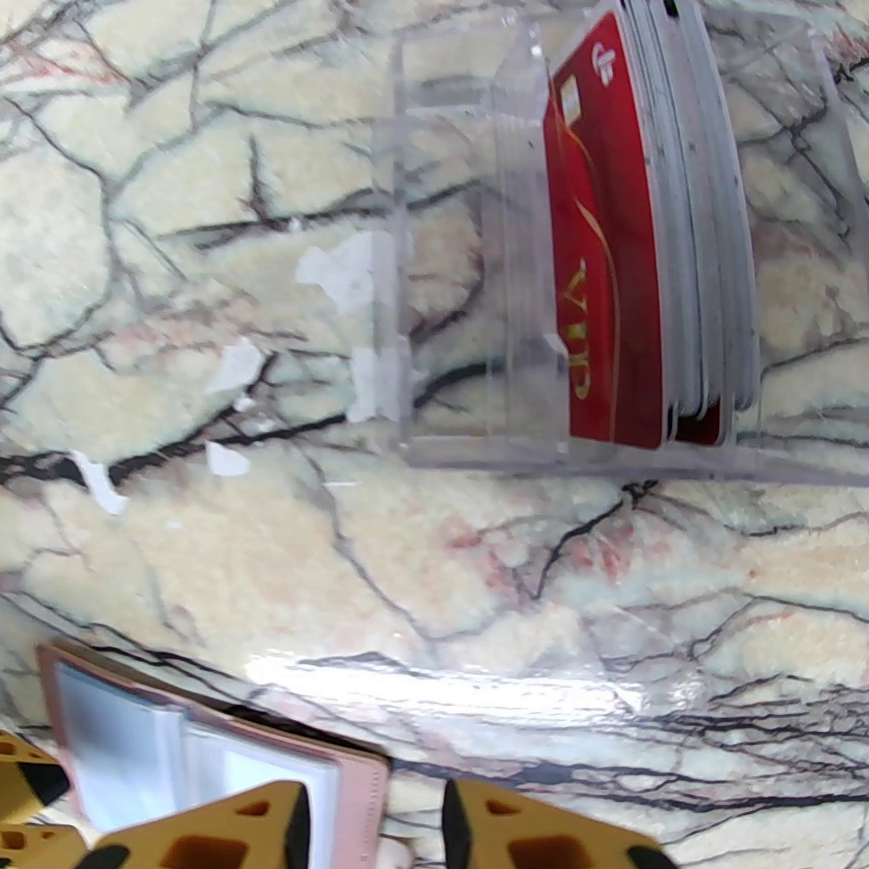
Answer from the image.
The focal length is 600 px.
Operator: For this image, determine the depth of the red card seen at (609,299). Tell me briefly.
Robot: Roughly 4.1 in.
